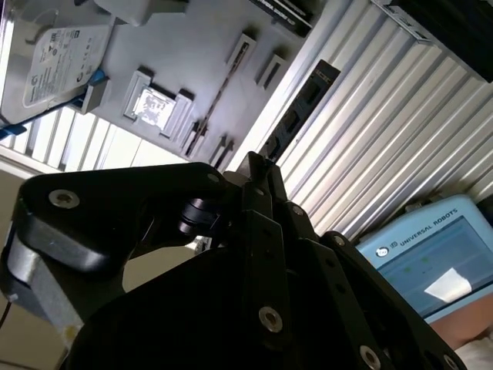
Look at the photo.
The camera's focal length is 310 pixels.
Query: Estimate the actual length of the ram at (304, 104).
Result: 5.1 centimeters
